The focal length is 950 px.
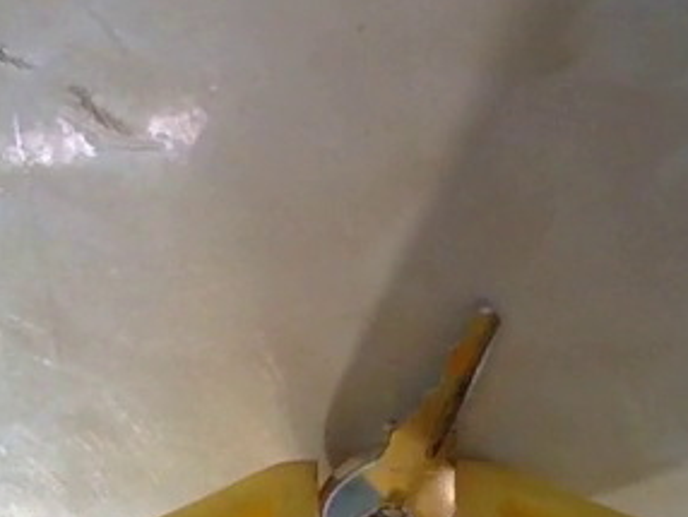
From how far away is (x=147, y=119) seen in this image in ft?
0.245

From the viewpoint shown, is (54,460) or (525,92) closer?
(525,92)

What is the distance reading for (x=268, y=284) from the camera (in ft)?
0.270

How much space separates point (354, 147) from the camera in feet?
0.240

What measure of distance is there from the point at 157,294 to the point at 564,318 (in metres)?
0.035

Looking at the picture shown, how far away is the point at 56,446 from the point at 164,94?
0.043 meters

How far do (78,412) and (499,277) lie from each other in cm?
4.4

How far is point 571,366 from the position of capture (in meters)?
0.082

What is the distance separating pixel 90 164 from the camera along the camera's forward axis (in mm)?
78

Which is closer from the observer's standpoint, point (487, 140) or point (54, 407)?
point (487, 140)

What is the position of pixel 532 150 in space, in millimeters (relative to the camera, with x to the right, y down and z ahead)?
(14, -8, 71)

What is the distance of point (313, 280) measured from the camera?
81 millimetres

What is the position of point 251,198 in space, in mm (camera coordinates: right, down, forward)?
(-7, -5, 77)

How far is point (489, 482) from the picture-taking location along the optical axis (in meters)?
0.086

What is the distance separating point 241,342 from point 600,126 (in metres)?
0.037

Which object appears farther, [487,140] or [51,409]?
[51,409]

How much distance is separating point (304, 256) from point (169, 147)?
0.047ft

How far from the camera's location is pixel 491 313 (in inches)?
3.16

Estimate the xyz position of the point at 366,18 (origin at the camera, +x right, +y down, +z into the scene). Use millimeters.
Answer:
(2, -17, 67)

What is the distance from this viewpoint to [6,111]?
0.250 feet

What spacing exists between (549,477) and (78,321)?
0.046 m
